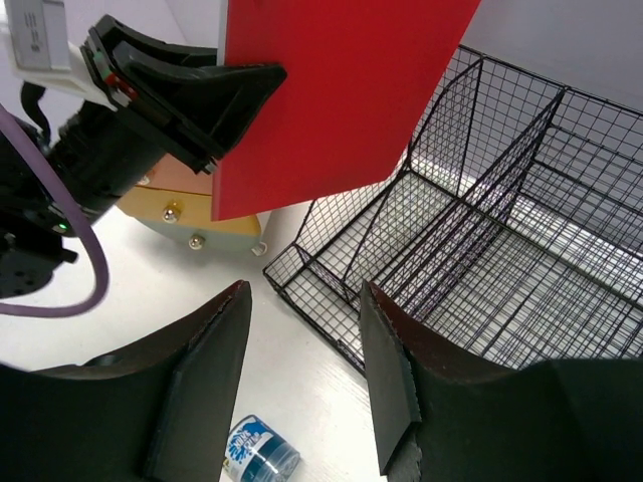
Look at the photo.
> From this vantage point, how far off is the surface at (x=559, y=237)? Tell me briefly.
Estimated at 56.2 centimetres.
> From this vantage point, how far off is the surface at (x=381, y=323)? Tell me briefly.
Estimated at 10.2 centimetres.
> From this vantage point, how far off is the surface at (x=621, y=33)? Tell me briefly.
Estimated at 37.7 centimetres.
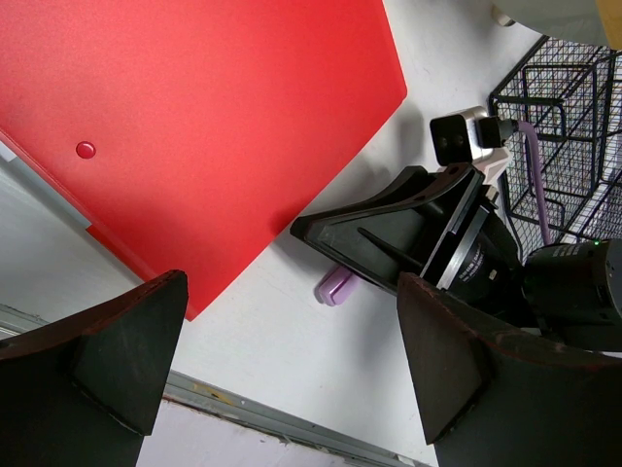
> From this vantage point, how far off is the surface at (x=157, y=156)? Tell me briefly.
Estimated at 19.8 centimetres.
> From this vantage point, how far off is the surface at (x=181, y=186)? Tell me briefly.
Estimated at 21.1 centimetres.
> From this vantage point, how far off is the surface at (x=51, y=57)? Tell me briefly.
Estimated at 16.0 centimetres.
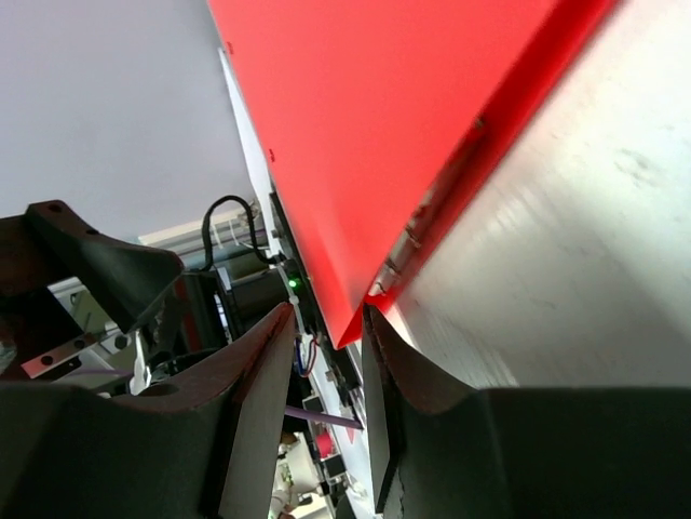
> From this vantage point, how far off is the surface at (x=361, y=127)? Tell me briefly.
Estimated at 12.1 centimetres.
> From this vantage point, how far off is the surface at (x=463, y=395)? Tell me briefly.
Estimated at 7.2 centimetres.
> From this vantage point, how far off is the surface at (x=91, y=92)? Tell me briefly.
Estimated at 46.5 centimetres.
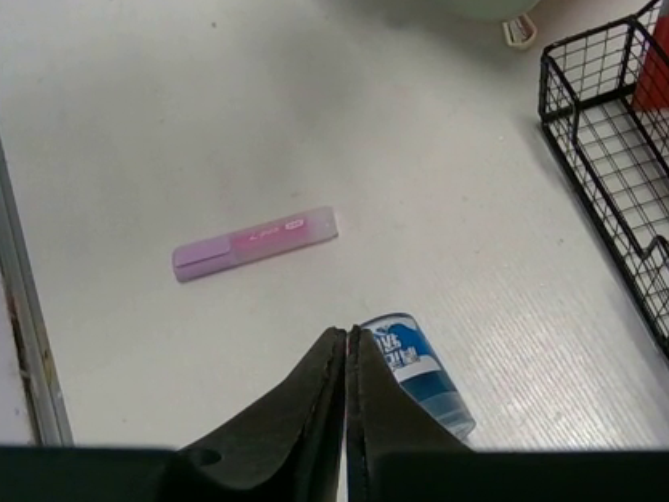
> From this vantage point, how far off is the surface at (x=377, y=408)? Tell me briefly.
Estimated at 9.5 centimetres.
> From this vantage point, how far off is the surface at (x=308, y=303)? Tell me briefly.
Estimated at 42.2 centimetres.
> From this vantage point, how far off is the surface at (x=600, y=172)? Tell me briefly.
Estimated at 41.4 centimetres.
